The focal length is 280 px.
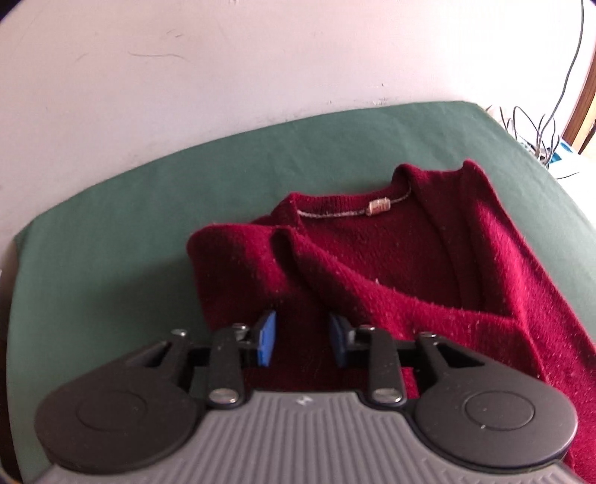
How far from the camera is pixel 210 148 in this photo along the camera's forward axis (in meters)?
0.308

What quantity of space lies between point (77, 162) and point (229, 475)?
380 mm

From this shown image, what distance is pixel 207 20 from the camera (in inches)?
8.16

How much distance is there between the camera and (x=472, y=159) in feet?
0.998

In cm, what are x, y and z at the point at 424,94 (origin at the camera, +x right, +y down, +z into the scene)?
(20.1, -26.3, 39.3)

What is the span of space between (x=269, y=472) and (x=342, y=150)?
30.6 cm

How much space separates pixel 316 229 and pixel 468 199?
0.461 feet

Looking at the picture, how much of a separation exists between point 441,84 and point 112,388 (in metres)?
0.548

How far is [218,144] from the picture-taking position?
1.029ft

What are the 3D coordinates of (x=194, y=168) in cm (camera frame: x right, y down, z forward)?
(-12.6, -8.9, 28.6)

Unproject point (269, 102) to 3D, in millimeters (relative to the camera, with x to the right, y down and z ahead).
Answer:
(-47, -186, 320)

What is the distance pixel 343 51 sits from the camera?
0.972 ft

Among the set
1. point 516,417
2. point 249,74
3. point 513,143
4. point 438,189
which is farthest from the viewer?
point 513,143

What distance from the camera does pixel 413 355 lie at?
0.087 metres

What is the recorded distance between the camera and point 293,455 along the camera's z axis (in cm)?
4.1

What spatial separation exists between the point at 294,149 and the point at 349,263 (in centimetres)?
16.2

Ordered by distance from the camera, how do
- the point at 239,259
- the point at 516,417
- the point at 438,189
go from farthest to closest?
the point at 438,189
the point at 239,259
the point at 516,417

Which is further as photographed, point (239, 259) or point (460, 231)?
point (460, 231)

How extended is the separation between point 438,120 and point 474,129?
6.4 cm

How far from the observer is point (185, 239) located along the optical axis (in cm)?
22.6

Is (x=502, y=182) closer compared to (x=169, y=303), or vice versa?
(x=169, y=303)

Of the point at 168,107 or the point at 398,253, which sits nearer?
the point at 398,253

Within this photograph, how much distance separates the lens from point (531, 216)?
0.246m
